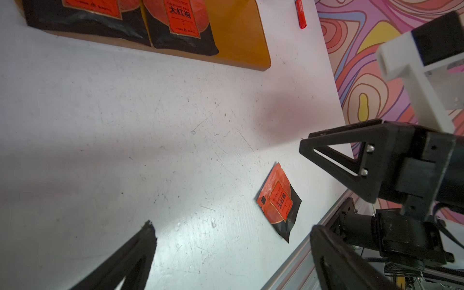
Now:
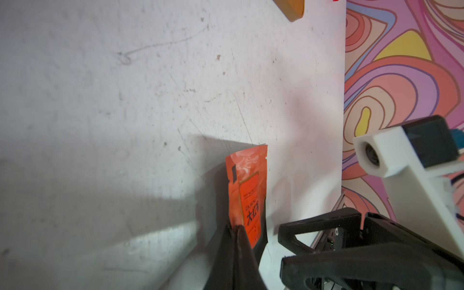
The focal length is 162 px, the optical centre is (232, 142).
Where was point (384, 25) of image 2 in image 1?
[357, 23]
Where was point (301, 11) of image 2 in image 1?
[268, 64]
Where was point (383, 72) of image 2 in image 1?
[368, 61]
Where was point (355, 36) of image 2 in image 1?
[336, 38]
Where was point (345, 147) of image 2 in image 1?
hidden
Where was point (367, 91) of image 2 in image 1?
[358, 80]
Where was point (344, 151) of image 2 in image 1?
hidden
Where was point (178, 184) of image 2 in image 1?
[219, 174]
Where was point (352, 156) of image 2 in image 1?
hidden
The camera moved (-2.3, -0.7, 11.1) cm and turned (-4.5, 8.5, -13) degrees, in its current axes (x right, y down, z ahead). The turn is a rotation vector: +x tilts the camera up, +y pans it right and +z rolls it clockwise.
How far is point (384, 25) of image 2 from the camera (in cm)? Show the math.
Same point in image 1: (357, 23)
Lens distortion: small, but non-square pixels can throw off triangulation
Estimated depth ≈ 46.8 cm
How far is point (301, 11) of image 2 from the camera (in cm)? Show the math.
Same point in image 1: (268, 64)
Lens distortion: small, but non-square pixels can throw off triangulation
Estimated depth ≈ 17.8 cm
